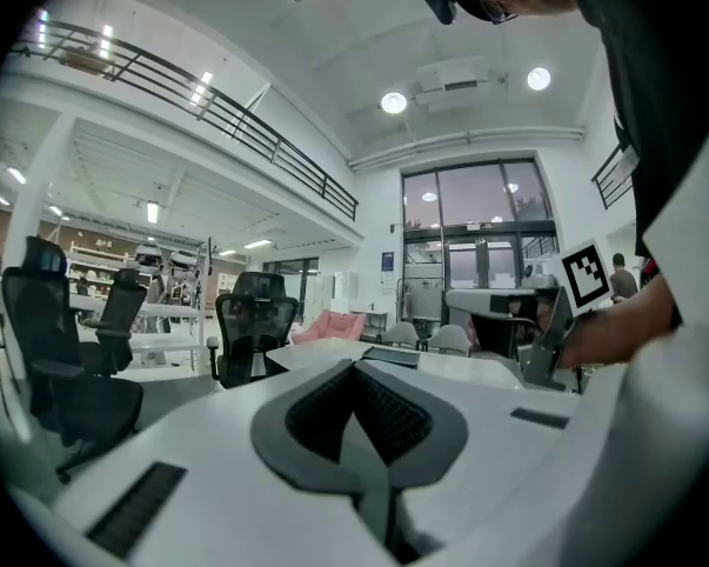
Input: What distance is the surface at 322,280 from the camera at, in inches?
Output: Its depth is about 174.9 inches.
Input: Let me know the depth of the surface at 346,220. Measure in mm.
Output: I'd estimate 3783 millimetres.
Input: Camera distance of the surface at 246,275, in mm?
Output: About 975 millimetres.
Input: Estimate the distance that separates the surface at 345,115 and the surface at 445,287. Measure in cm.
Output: Just about 482.8 centimetres.
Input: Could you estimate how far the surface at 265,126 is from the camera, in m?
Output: 2.087 metres from the camera.
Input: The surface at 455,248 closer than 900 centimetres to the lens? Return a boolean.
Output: true
